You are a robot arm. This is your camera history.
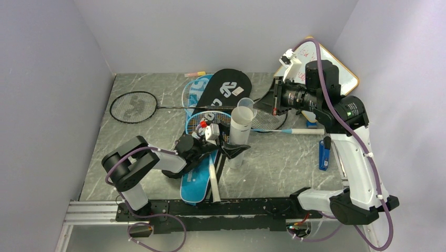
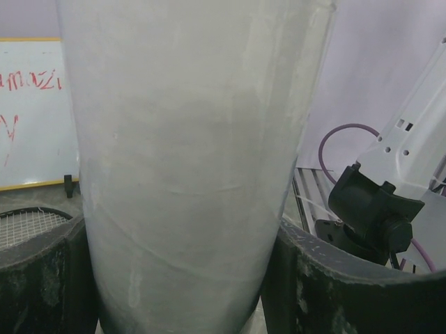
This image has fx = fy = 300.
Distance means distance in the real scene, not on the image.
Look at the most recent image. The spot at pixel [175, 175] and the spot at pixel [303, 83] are 0.03 meters apart.
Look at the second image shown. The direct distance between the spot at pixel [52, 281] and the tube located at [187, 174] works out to 0.05 meters.
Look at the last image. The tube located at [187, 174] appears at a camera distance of 0.06 meters.
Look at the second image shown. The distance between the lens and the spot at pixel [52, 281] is 0.07 meters.
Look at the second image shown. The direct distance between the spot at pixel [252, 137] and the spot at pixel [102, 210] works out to 0.04 meters.
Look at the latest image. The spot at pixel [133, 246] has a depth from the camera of 0.07 meters.
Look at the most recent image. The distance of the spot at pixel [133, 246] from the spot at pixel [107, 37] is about 0.05 meters.
